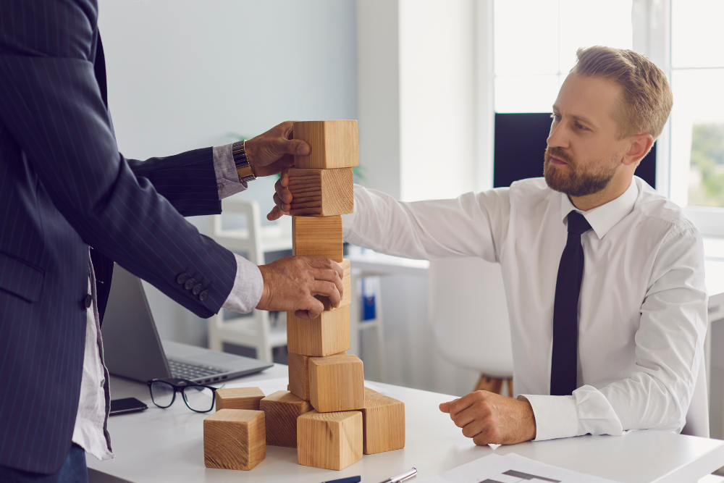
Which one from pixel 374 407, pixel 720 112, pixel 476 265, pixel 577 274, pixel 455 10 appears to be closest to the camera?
pixel 374 407

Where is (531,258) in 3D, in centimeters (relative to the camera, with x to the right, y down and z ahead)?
(37, 4, 146)

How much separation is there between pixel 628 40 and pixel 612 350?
8.38 ft

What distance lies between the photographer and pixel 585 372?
52.6 inches

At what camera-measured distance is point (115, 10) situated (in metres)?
2.82

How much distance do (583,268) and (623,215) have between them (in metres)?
0.14

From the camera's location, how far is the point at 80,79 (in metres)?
0.74

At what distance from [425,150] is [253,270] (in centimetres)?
300

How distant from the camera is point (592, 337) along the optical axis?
1322 mm

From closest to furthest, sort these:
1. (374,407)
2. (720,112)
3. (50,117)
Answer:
(50,117), (374,407), (720,112)

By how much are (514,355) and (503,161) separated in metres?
1.45

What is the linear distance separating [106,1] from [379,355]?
6.99ft

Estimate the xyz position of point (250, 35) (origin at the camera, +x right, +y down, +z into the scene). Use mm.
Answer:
(-556, -1021, 3338)

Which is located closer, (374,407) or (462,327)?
(374,407)

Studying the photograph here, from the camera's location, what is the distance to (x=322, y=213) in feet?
3.25

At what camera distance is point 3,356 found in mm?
722

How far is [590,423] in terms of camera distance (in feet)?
3.34

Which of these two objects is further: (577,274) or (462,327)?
(462,327)

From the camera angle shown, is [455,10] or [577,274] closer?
[577,274]

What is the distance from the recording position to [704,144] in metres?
3.21

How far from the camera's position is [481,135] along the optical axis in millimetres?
4000

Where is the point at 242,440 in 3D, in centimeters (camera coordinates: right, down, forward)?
(-16, 27, 91)

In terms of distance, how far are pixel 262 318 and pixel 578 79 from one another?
192 cm
